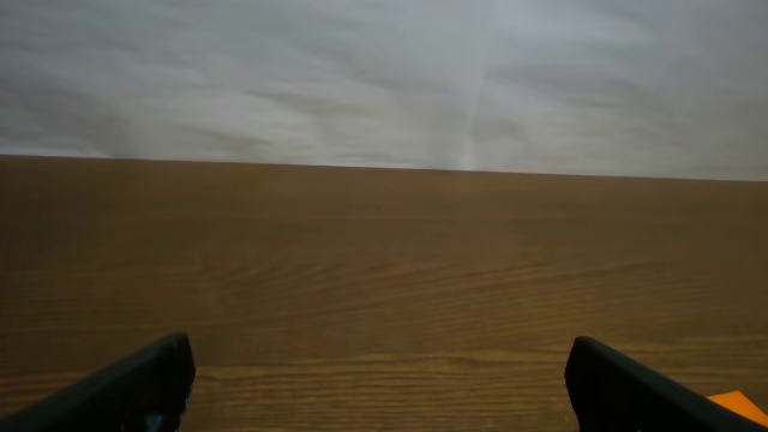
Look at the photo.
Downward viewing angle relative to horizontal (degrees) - 30 degrees
